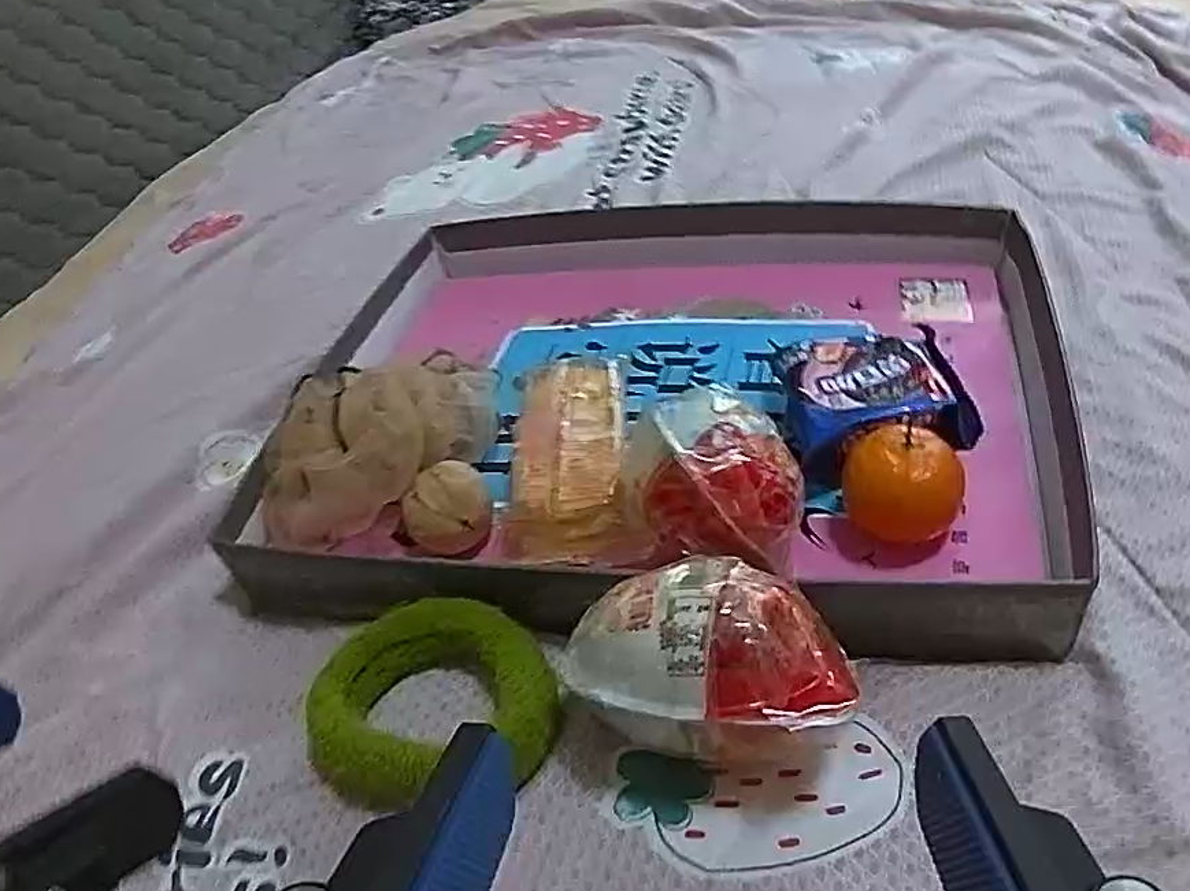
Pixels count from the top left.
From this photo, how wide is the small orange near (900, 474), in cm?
Best guess: 3.8 centimeters.

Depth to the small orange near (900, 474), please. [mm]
Looks like 252 millimeters.

